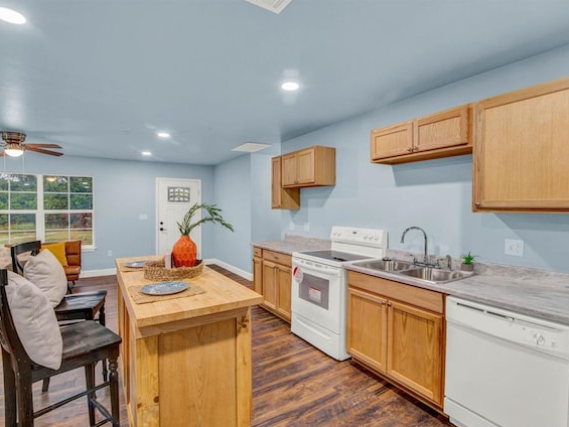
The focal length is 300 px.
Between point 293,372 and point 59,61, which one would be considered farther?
point 293,372

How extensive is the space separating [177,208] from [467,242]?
6.01 meters

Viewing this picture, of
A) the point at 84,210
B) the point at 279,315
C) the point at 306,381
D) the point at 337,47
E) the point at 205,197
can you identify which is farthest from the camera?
the point at 205,197

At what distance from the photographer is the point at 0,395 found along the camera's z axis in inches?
88.4

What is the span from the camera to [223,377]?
163 cm

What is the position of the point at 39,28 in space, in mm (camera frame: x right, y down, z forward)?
(-1409, -1065, 1758)

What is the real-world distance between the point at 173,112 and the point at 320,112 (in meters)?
1.59

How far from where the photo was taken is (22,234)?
556 cm

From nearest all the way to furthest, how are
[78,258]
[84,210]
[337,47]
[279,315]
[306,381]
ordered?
[337,47], [306,381], [279,315], [78,258], [84,210]

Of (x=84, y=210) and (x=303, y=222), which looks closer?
(x=303, y=222)

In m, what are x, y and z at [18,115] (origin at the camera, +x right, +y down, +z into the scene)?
(-2.91, -1.08, 3.35)

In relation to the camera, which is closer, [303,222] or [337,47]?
[337,47]

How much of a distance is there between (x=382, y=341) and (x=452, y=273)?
2.49ft

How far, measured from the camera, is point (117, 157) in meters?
6.09

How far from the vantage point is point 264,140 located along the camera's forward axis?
4.62 metres

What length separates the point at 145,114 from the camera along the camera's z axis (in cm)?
338

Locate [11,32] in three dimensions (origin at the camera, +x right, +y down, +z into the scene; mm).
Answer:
(-1606, -1064, 1797)

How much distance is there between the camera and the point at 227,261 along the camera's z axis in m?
6.76

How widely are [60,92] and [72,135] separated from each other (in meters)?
1.87

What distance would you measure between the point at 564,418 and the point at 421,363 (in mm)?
751

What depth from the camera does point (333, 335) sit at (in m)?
2.79

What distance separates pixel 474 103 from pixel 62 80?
3.15 meters

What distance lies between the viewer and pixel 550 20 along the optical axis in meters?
1.69
